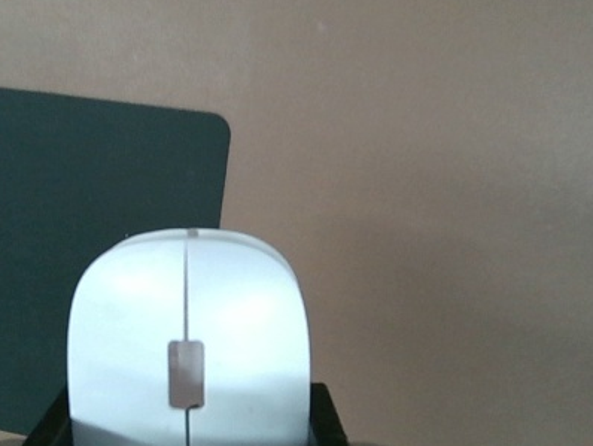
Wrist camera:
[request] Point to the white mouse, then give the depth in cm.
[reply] (185, 324), 12.8 cm
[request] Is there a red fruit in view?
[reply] No
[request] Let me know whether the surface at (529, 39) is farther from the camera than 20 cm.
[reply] Yes
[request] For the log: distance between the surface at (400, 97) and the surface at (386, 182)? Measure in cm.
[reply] Around 4.3 cm
